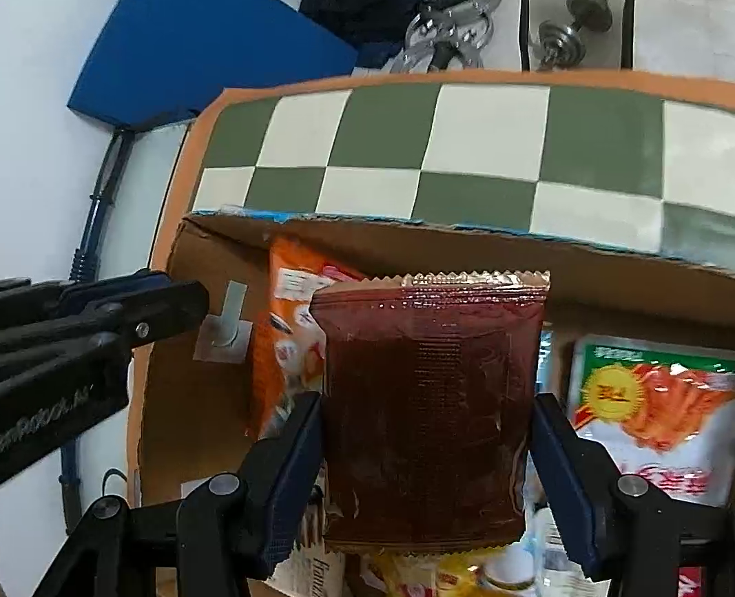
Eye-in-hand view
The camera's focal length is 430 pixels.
Query: Looking at this photo, is the surface at (430, 324) or the surface at (337, 197) farther from where the picture was taken?
Result: The surface at (337, 197)
Query: How far away from the viewer does the surface at (725, 292) sit? In inches, please.
Result: 4.3 inches
Query: Work out how far the surface at (466, 153) is from the camera's viewpoint. In inches, please.
Result: 10.2 inches
Query: So how far away from us is the surface at (258, 116) in this picture? In inches, please.
Result: 14.2 inches
Query: I want the depth gap: how far behind the surface at (604, 316) is the surface at (253, 303)? In inches, please.
Result: 3.2 inches
Query: Distance of the surface at (253, 303) relative to the surface at (604, 316)? In inches, please.
Result: 8.3 inches
